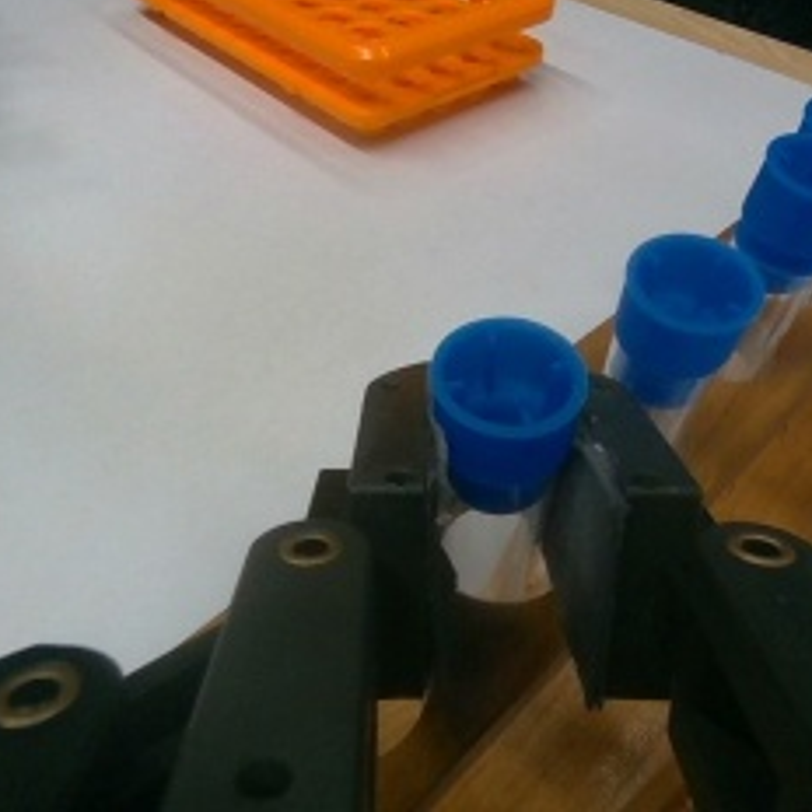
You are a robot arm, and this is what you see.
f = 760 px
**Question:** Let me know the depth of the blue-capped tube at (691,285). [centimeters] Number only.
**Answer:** 8.0

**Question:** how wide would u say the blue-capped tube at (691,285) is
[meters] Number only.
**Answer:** 0.012

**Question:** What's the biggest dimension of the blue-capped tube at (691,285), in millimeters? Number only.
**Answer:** 19

